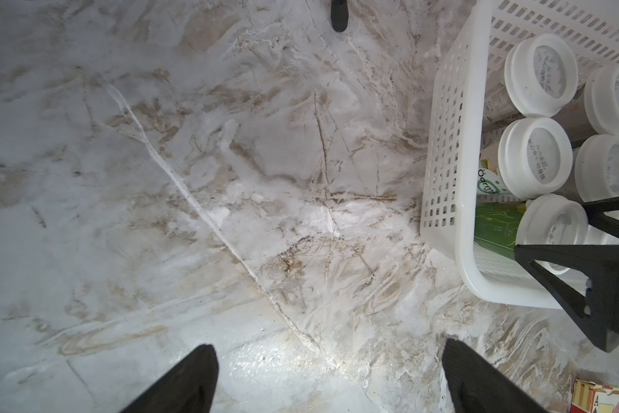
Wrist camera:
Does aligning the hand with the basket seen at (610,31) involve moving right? yes
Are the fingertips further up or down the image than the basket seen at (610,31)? down
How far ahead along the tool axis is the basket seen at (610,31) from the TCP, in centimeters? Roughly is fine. 22
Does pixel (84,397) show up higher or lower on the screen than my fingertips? lower
